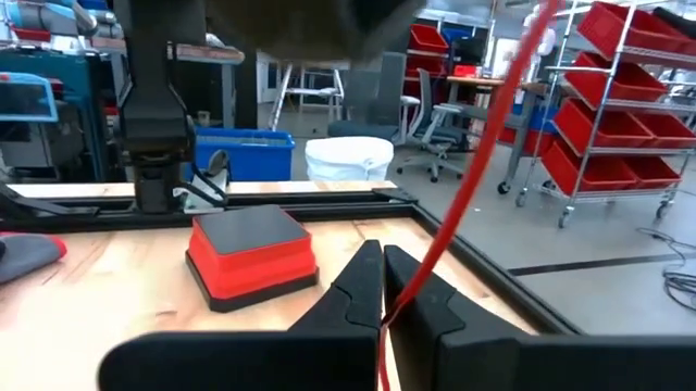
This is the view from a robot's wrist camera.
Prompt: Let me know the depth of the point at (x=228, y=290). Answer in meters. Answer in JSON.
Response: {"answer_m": 0.312}

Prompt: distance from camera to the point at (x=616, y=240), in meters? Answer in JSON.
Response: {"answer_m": 2.429}

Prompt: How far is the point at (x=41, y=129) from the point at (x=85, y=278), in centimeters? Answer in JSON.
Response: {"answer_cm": 212.1}

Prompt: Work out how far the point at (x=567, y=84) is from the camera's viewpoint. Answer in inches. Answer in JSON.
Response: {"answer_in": 102.0}

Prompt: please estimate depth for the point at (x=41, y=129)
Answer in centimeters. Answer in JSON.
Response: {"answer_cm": 187.2}

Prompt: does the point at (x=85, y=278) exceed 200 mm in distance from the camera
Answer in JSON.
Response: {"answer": true}

